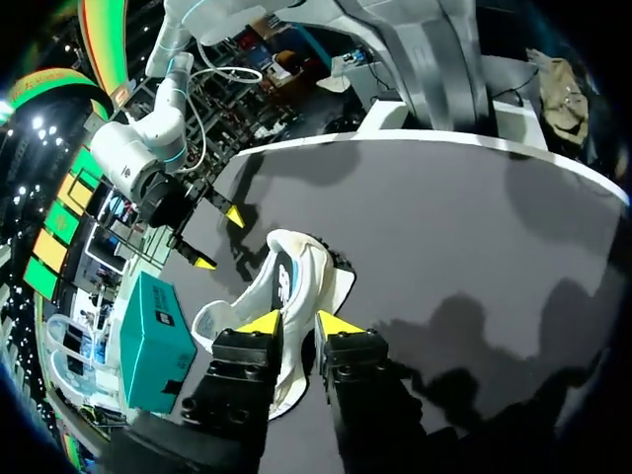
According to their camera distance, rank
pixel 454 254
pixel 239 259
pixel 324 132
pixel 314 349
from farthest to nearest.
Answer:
pixel 324 132, pixel 239 259, pixel 314 349, pixel 454 254

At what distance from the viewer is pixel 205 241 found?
0.624 m

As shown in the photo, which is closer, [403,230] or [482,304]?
[482,304]

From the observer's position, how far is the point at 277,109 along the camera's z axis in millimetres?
2593

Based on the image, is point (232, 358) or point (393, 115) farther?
point (393, 115)

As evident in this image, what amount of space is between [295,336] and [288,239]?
0.364 ft

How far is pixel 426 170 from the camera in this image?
0.294 metres

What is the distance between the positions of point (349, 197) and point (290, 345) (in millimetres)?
261

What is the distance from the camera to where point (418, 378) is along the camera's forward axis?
169 millimetres

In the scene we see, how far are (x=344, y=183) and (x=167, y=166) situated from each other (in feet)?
1.302

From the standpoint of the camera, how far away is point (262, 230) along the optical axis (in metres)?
0.465

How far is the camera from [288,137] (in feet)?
8.257

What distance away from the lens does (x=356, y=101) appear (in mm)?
2019

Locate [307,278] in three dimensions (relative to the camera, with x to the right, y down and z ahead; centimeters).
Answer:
(-0.1, 4.6, 22.1)

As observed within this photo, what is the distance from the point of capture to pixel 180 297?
1.855ft

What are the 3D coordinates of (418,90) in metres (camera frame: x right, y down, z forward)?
(0.336, -0.448, 0.459)

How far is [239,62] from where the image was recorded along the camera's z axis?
5.889ft

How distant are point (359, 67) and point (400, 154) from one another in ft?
2.903

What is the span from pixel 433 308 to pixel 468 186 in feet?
0.610

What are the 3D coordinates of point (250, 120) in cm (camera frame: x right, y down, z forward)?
(-75.2, -148.6, 233.1)

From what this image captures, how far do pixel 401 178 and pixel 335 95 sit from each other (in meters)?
2.919

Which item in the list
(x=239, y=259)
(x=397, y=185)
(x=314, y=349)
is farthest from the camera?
(x=239, y=259)
